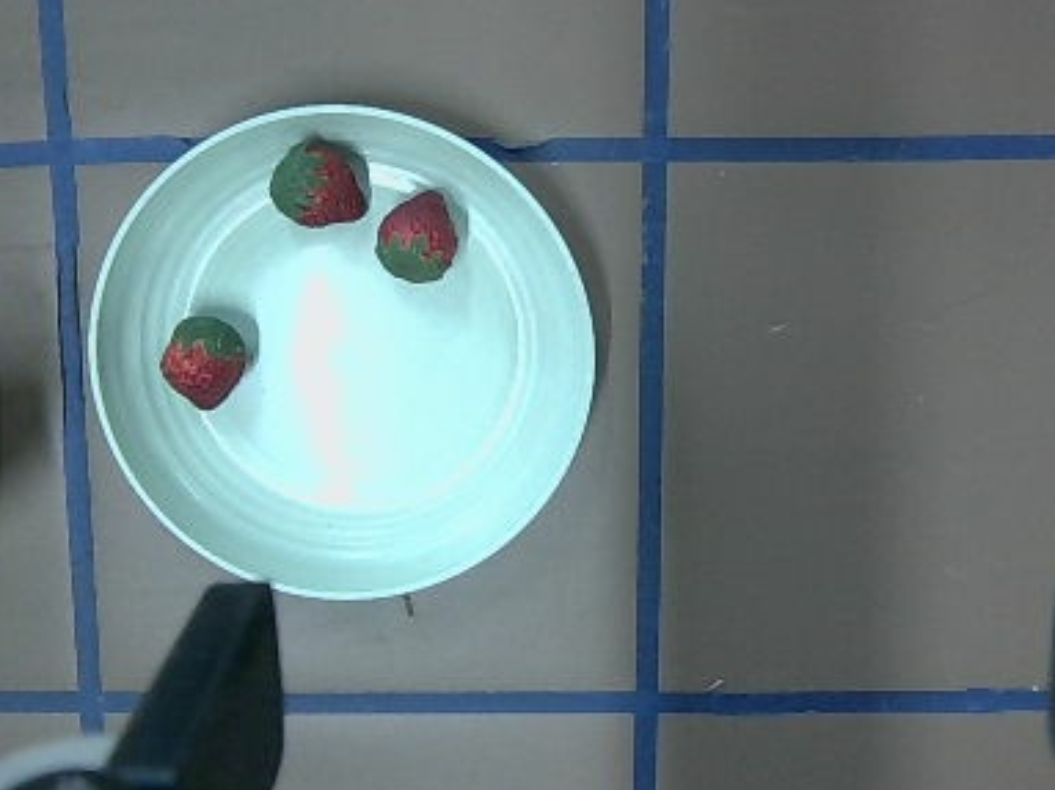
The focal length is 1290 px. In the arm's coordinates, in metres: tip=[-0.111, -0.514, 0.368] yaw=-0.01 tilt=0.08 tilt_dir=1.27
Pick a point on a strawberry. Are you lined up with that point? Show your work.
Strawberry: pixel (417, 235)
Going straight down, the gripper lands at: (600, 270)
Offset right in the picture ≈ -0.070 m
Offset up in the picture ≈ 0.017 m
Picture right, in the arm's axes = (cos(yaw), sin(yaw)) = (cos(-0.01), sin(-0.01)) = (1.000, -0.010)
Picture up, in the arm's axes = (-sin(yaw), cos(yaw)) = (0.010, 1.000)
Move = offset right × picture right + offset up × picture up = -0.070 × (1.000, -0.010) + 0.017 × (0.010, 1.000) = (-0.070, 0.018) m
Target = tip + move = (-0.111, -0.514) + (-0.070, 0.018) = (-0.181, -0.496) m
Length of the move = √((-0.070)² + 0.018²) = 0.072 m
Lined up (within 0.02 m)? 0.072 ≥ 0.02, so no
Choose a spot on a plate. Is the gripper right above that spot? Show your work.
Plate: pixel (398, 433)
Going straight down, the gripper lands at: (600, 270)
Offset right in the picture ≈ -0.083 m
Offset up in the picture ≈ -0.066 m
Picture right, in the arm's axes = (cos(yaw), sin(yaw)) = (cos(-0.01), sin(-0.01)) = (1.000, -0.010)
Picture up, in the arm's axes = (-sin(yaw), cos(yaw)) = (0.010, 1.000)
Move = offset right × picture right + offset up × picture up = -0.083 × (1.000, -0.010) + (-0.066) × (0.010, 1.000) = (-0.084, -0.065) m
Target = tip + move = (-0.111, -0.514) + (-0.084, -0.065) = (-0.195, -0.579) m
Length of the move = √((-0.084)² + (-0.065)²) = 0.106 m
Lined up (within 0.02 m)? 0.106 ≥ 0.02, so no
